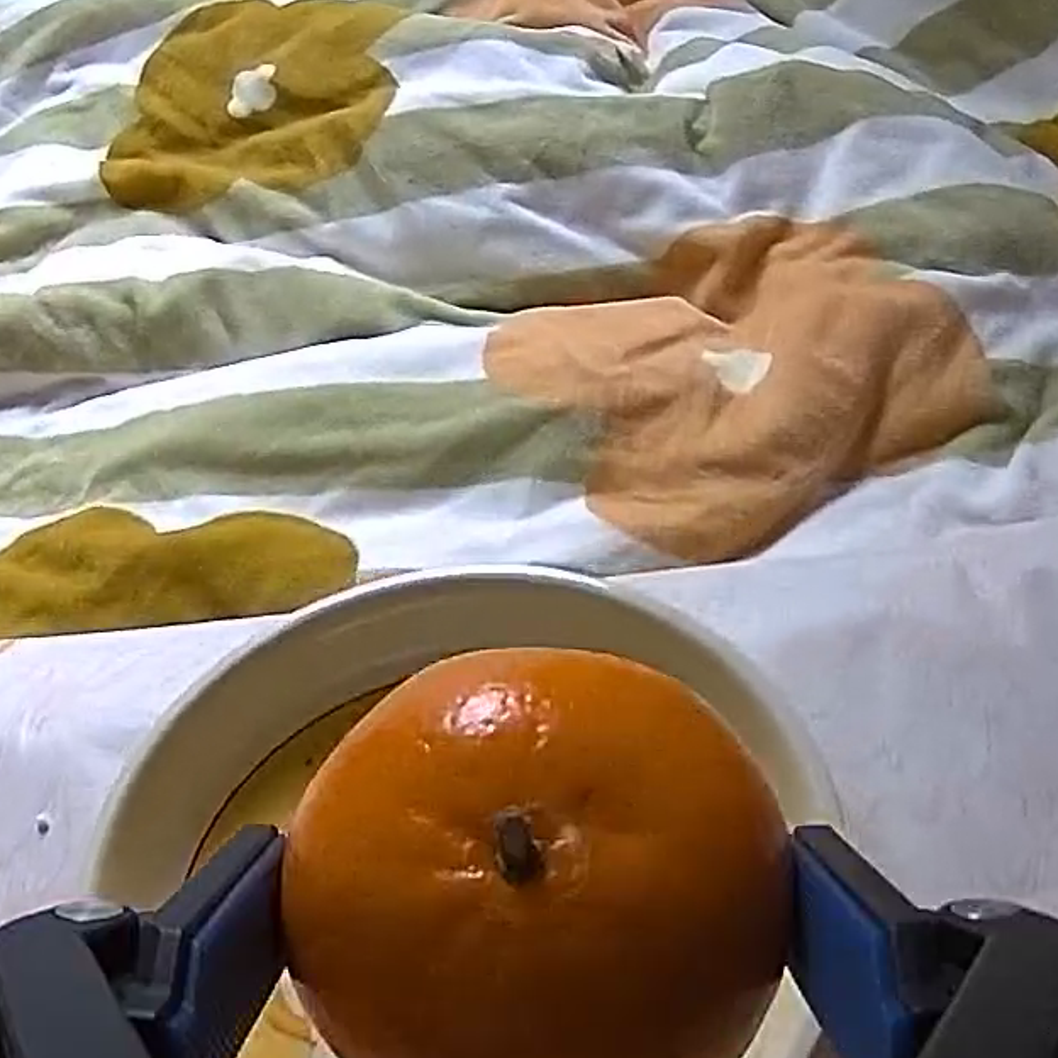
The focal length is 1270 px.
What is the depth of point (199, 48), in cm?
96.8
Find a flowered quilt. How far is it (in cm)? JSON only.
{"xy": [812, 200], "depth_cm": 77.5}
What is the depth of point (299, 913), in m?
0.124
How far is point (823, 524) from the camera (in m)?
0.650
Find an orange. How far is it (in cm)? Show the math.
Location: (540, 858)
Edge pixels: (282, 902), (789, 902)
Apparent size = 789 − 282 = 507 px
Real size ≈ 5.1 cm
Distance = focal length × real size ÷ apparent size = 1270 × 5.1 ÷ 507 = 12.8 cm
